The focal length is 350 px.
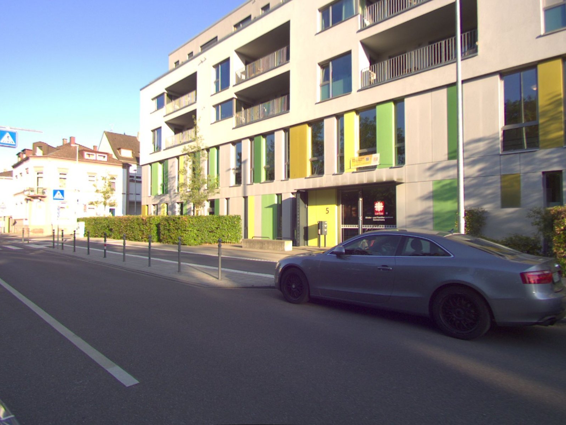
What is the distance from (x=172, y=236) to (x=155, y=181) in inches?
469

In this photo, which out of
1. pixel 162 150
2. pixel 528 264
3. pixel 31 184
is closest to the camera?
pixel 528 264

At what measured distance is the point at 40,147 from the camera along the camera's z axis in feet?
137

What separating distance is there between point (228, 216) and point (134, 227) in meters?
6.66

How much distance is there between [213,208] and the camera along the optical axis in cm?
2502

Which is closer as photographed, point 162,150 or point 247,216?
point 247,216

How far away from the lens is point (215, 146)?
979 inches

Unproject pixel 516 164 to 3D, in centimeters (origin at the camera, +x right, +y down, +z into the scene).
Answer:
(828, -168, 1319)

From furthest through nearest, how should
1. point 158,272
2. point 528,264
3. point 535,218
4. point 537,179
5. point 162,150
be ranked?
1. point 162,150
2. point 537,179
3. point 158,272
4. point 535,218
5. point 528,264

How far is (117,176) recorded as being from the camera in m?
48.2

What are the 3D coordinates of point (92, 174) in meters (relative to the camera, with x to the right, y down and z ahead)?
(-25.53, -4.94, 45.70)

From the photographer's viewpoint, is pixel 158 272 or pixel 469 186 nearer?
pixel 158 272

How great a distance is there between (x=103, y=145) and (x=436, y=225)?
54408mm

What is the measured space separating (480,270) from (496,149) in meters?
11.0

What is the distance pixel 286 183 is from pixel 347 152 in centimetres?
430

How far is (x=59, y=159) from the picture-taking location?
43.2 metres

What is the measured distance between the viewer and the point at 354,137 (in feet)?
58.0

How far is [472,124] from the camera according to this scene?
46.6 ft

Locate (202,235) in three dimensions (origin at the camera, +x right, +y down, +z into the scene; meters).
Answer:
(-4.77, 1.32, 20.45)

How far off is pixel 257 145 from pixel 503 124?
513 inches

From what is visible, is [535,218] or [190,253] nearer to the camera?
[535,218]

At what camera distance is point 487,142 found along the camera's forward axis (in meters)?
13.8

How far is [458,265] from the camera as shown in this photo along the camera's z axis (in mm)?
4659
